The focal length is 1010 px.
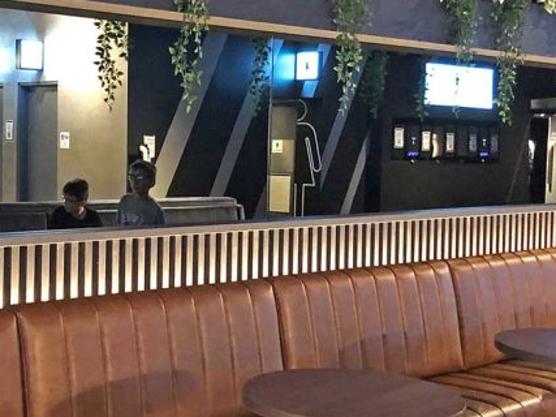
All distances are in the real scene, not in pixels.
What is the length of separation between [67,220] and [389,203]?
19.9ft

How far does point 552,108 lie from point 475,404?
769cm

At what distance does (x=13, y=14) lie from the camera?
11.9 metres

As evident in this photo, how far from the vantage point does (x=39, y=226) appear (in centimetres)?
724

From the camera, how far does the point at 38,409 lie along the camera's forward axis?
3.48m

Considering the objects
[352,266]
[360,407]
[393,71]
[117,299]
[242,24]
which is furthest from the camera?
[393,71]

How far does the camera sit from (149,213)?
5.95 m

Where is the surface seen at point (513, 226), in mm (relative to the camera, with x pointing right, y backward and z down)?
(1499, -6689, 113)

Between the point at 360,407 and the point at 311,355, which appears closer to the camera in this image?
the point at 360,407

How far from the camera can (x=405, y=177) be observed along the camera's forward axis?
11.5m

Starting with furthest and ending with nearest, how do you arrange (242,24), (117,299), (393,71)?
1. (393,71)
2. (242,24)
3. (117,299)

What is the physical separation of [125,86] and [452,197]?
3903mm

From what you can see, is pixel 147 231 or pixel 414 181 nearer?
pixel 147 231

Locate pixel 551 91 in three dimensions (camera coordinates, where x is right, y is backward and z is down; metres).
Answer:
(3.15, -12.17, -1.36)

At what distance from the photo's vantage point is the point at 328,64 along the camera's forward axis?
12425 millimetres

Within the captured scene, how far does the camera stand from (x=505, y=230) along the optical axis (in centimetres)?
662

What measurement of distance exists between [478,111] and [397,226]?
6.11 metres

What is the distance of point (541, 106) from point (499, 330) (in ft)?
21.7

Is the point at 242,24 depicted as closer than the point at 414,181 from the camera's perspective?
Yes

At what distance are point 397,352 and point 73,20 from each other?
7902 millimetres

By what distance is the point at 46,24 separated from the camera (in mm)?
11872

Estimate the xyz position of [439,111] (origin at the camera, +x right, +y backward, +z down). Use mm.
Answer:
(1754, -11347, -1066)

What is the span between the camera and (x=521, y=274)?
5.95 m
